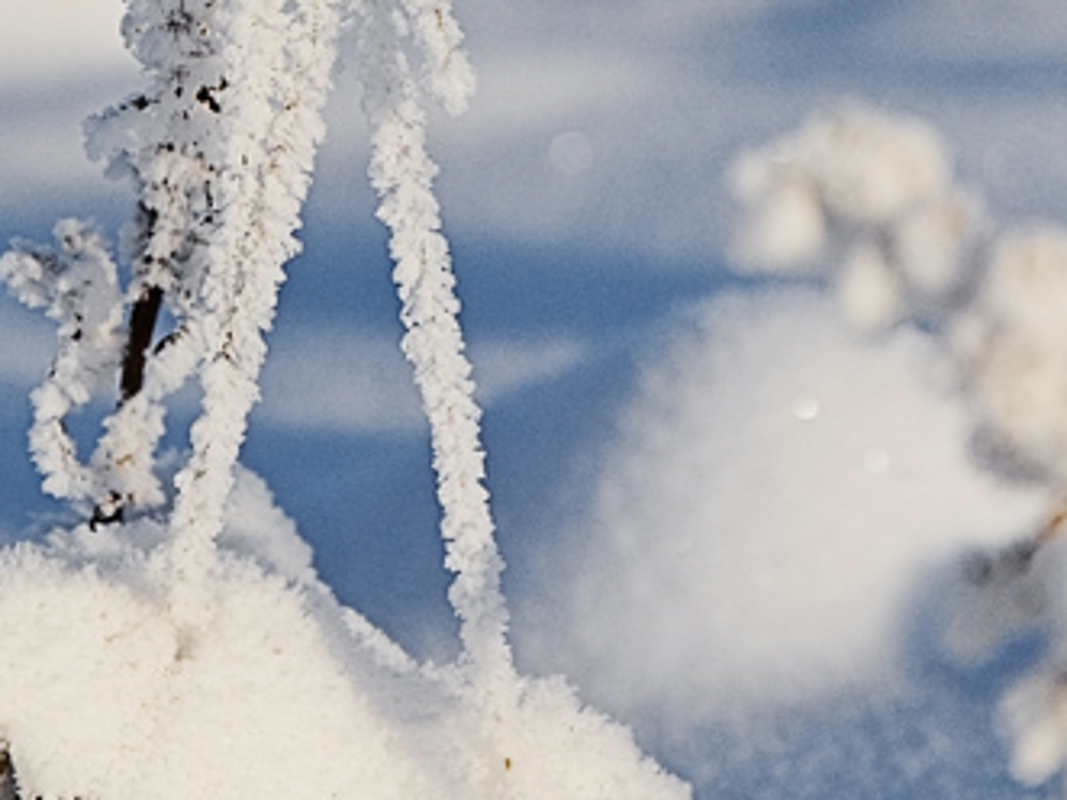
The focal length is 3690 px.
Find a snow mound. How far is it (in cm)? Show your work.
Position in the image: (772, 514)
Edges: (594, 691), (933, 353)
Size in pixels = √((933 - 594)² + (691 - 353)²) = 479 px
Physical size ≈ 7.0 cm
Distance from the camera = focal length × physical size / size in pixels = 3690 × 7.0 / 479 = 53.9 cm
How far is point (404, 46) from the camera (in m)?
0.45
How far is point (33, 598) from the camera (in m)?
0.45
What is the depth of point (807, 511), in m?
0.54
